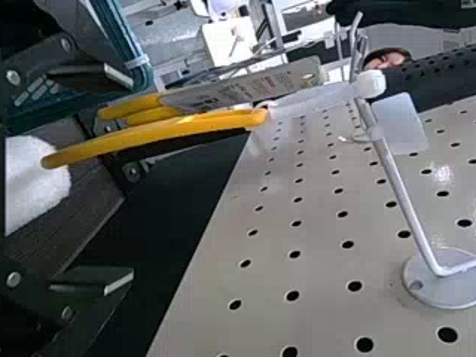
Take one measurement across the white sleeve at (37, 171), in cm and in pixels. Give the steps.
Actual size ≈ 4.0 cm
Edge pixels: (37, 137), (37, 216)
Size in pixels = 216 − 137 = 79 px
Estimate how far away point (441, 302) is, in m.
0.122
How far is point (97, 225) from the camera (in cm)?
48.4
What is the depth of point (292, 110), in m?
0.103
